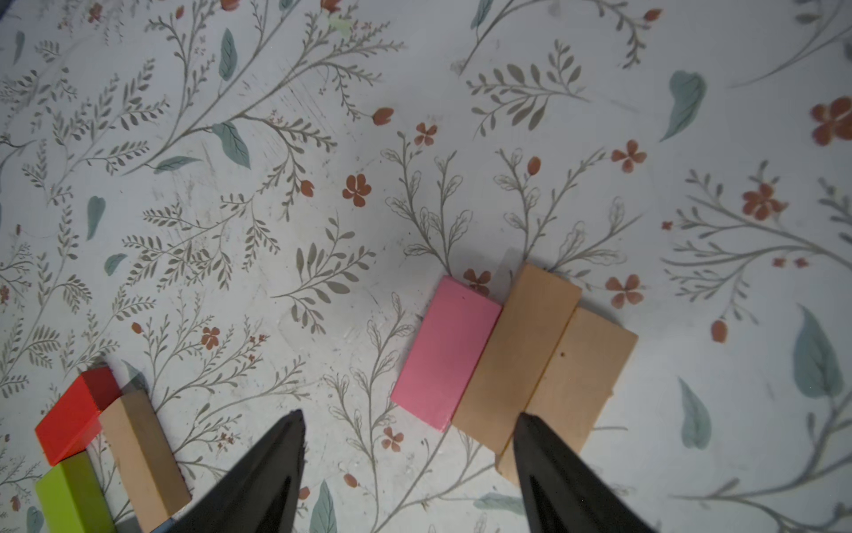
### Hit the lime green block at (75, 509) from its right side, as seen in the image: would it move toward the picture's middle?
No

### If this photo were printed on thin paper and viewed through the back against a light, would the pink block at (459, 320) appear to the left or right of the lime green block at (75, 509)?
Left

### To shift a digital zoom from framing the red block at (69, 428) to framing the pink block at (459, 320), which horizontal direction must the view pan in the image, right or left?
Right

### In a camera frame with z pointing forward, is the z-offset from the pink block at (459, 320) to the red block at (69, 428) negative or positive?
Positive

